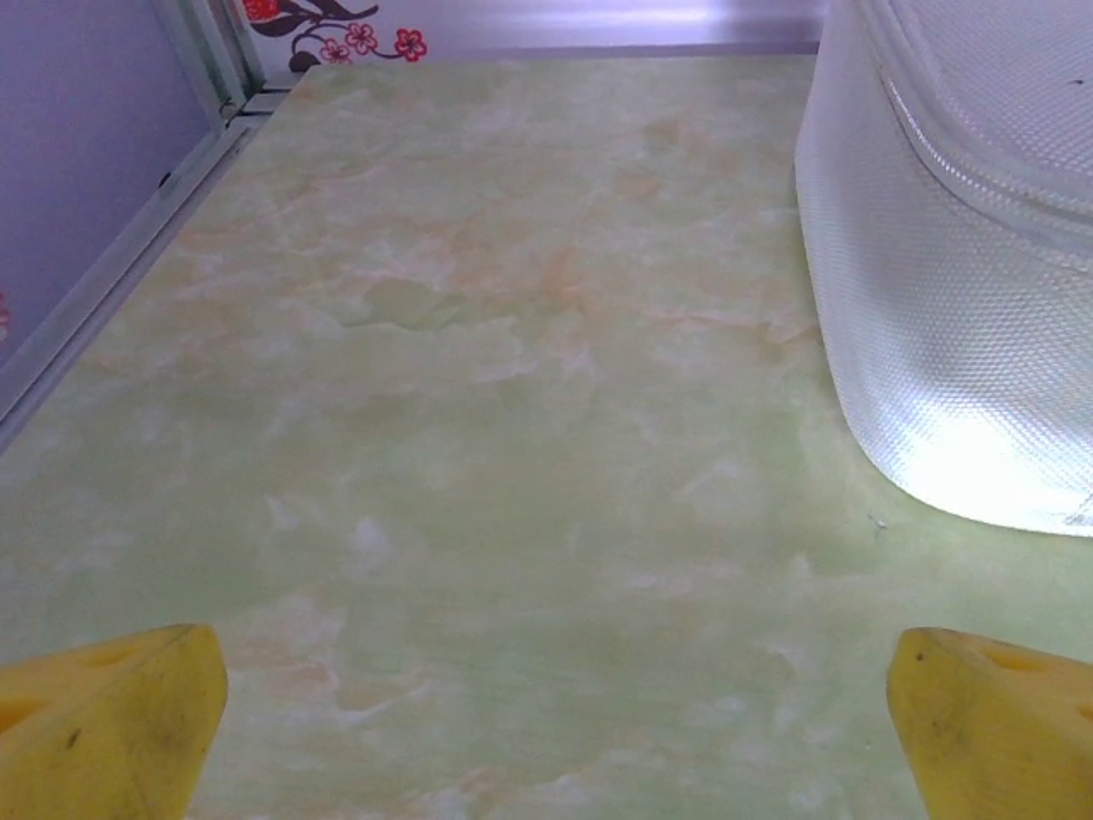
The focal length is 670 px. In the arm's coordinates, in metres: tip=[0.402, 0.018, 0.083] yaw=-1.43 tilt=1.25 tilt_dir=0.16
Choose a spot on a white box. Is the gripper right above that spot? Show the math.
White box: pixel (957, 257)
Spot straight below the gripper: (573, 759)
Offset right in the picture ~ 0.083 m
Offset up in the picture ~ 0.075 m
Picture right, in the arm's axes = (cos(yaw), sin(yaw)) = (cos(-1.43), sin(-1.43)) = (0.140, -0.990)
Picture up, in the arm's axes = (-sin(yaw), cos(yaw)) = (0.990, 0.140)
Move = offset right * picture right + offset up * picture up = 0.083 * (0.140, -0.990) + 0.075 * (0.990, 0.140) = (0.086, -0.072) m
Target = tip + move = (0.402, 0.018) + (0.086, -0.072) = (0.488, -0.054) m
Distance to move = sqrt(0.086**2 + (-0.072)**2) = 0.112 m
Lined up (within 0.02 m)? 0.112 >= 0.02, so no
